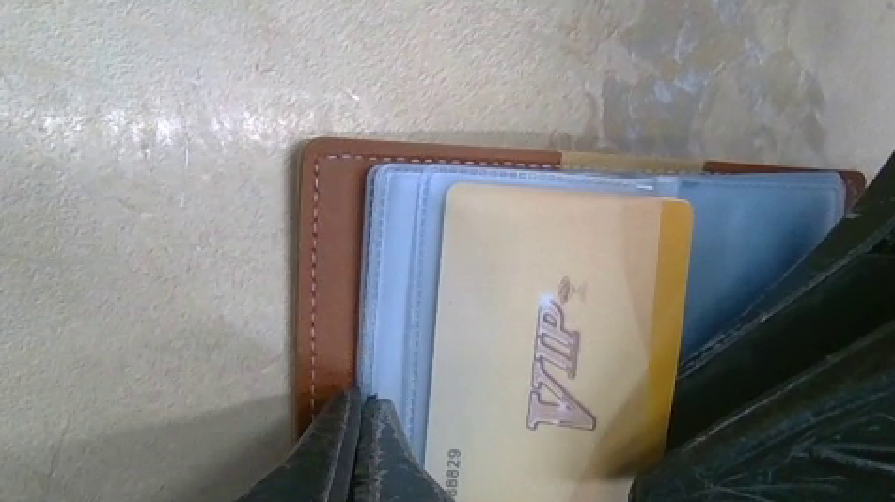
Question: What's the lateral misalignment of the tan-gold credit card located at (563, 284) relative to the jaws (centimetres)? Tell me briefly.
Answer: 4.2 centimetres to the right or so.

Question: What's the approach distance from the fingertips to the tan-gold credit card located at (563, 284) (centimetres)? Tell me briefly.
Answer: Still 2.1 centimetres.

